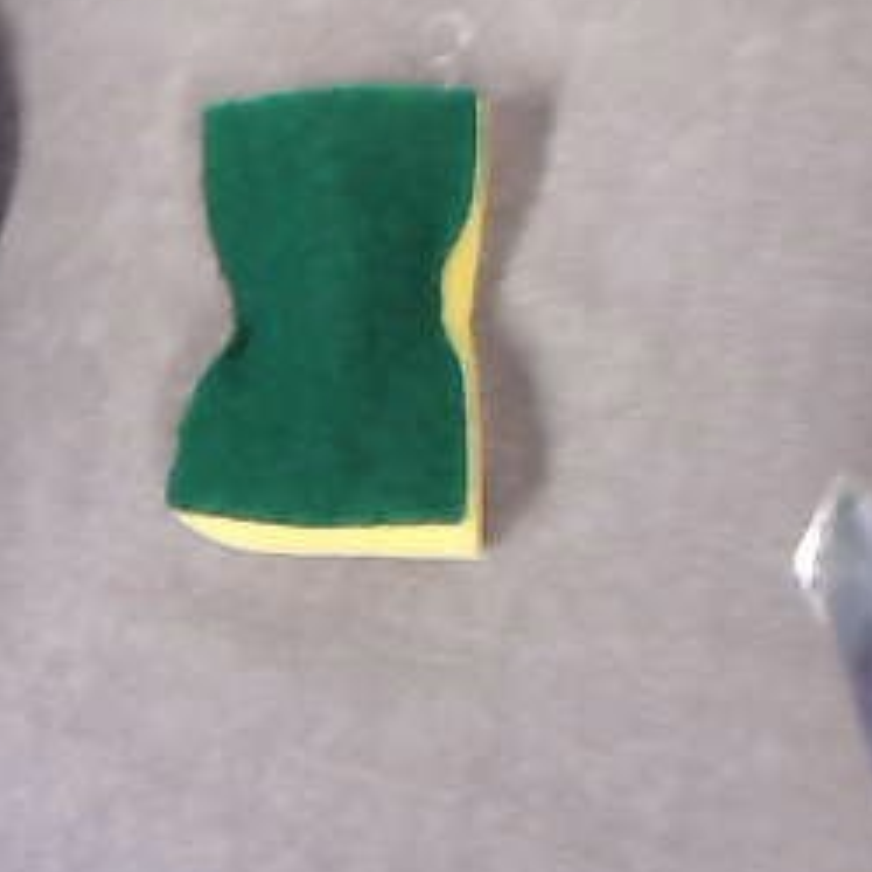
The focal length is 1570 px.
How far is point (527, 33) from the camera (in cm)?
38.9
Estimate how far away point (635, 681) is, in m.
0.326
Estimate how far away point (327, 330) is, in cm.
34.1
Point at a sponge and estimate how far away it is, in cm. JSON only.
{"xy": [334, 316], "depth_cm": 34.2}
